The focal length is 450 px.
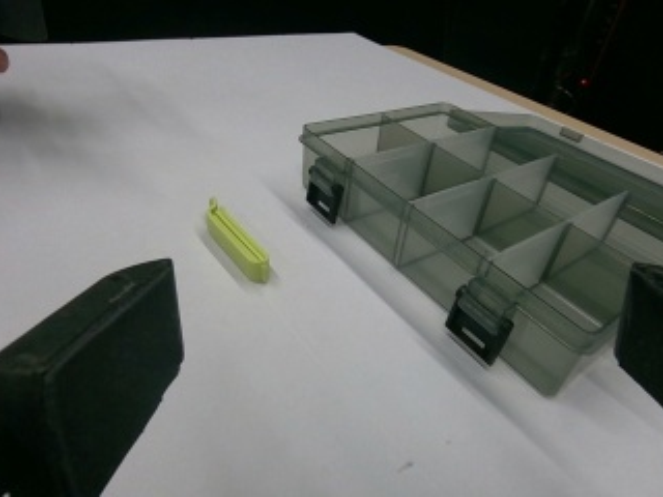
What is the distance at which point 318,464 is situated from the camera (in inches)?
5.99

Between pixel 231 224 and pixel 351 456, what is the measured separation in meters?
0.133

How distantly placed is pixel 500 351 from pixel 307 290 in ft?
0.301

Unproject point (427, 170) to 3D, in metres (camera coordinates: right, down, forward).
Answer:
(0.061, -0.049, 0.281)

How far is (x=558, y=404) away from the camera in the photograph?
17.7cm

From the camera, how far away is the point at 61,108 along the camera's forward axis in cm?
36.1

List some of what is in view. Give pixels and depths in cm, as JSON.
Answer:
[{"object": "small yellow-green clip", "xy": [237, 243], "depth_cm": 22.6}]

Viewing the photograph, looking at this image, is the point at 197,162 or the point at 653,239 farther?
the point at 197,162

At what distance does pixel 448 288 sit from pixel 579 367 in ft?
0.205

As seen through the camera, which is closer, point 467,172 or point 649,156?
point 467,172

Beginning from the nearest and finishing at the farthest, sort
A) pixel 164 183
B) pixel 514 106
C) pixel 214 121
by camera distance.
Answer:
pixel 164 183, pixel 214 121, pixel 514 106

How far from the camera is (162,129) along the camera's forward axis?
1.141ft

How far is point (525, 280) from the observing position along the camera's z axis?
0.711ft

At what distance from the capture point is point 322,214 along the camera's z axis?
263 mm

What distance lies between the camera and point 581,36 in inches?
63.55

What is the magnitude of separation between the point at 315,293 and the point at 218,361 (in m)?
0.057

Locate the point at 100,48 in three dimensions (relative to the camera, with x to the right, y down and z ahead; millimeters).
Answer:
(-241, -209, 484)

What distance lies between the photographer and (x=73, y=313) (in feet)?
0.218
